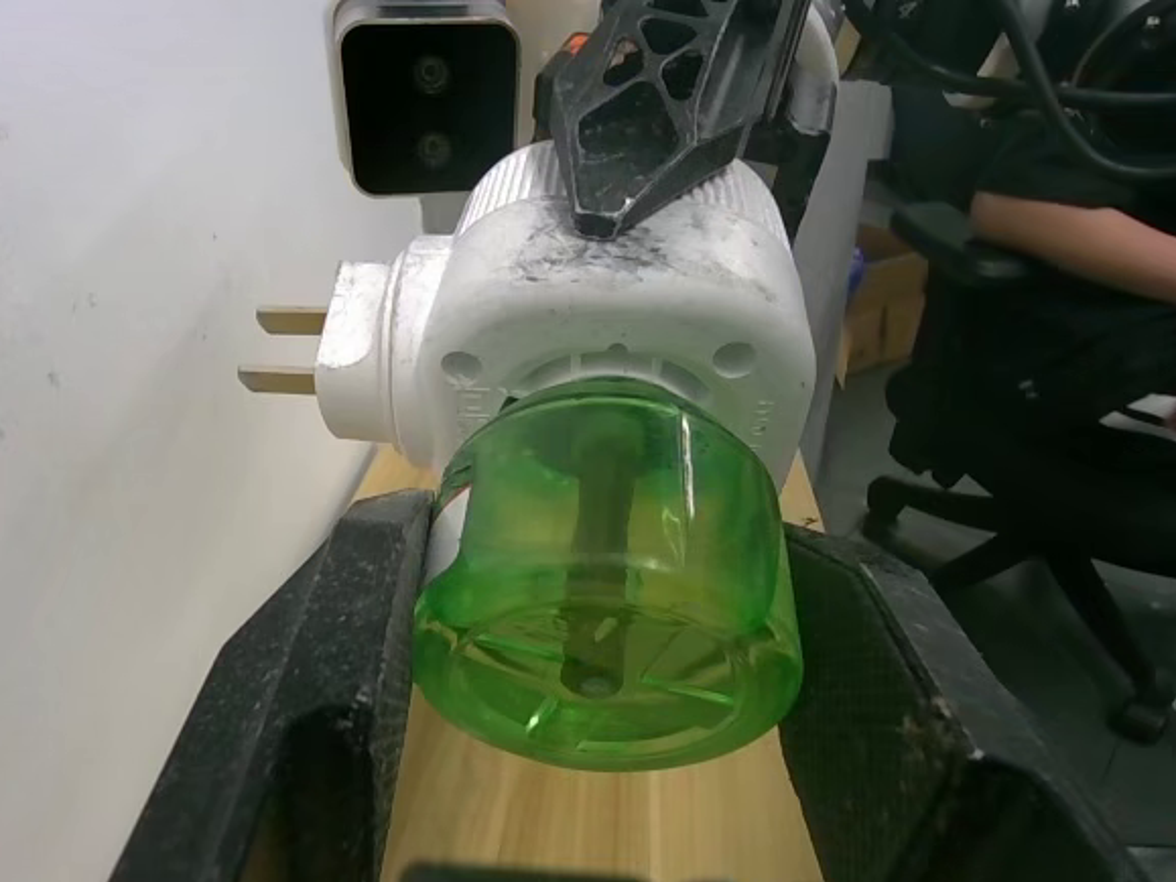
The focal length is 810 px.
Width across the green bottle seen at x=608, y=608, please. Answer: 0.035 m wide.
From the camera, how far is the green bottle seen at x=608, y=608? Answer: About 0.072 m.
